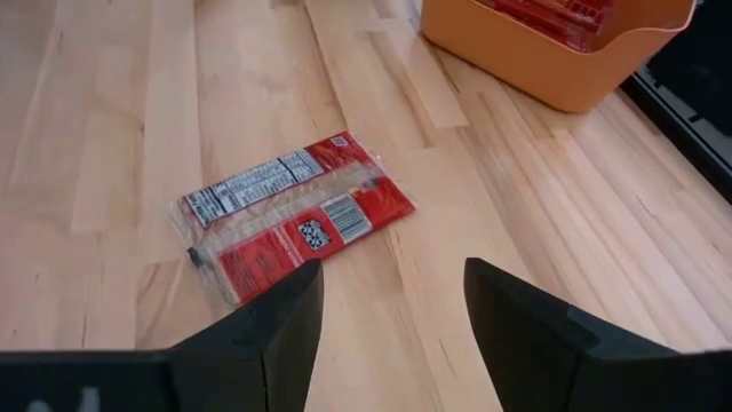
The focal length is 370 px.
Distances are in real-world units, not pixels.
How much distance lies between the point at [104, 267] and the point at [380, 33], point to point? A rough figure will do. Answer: 400 mm
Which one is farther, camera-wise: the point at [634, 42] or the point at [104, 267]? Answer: The point at [634, 42]
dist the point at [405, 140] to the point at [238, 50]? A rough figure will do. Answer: 216 mm
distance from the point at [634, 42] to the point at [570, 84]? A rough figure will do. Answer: 66 mm
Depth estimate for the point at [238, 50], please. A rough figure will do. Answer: 415 mm
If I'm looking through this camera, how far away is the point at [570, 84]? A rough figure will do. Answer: 405 mm
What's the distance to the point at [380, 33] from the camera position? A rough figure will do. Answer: 476 mm
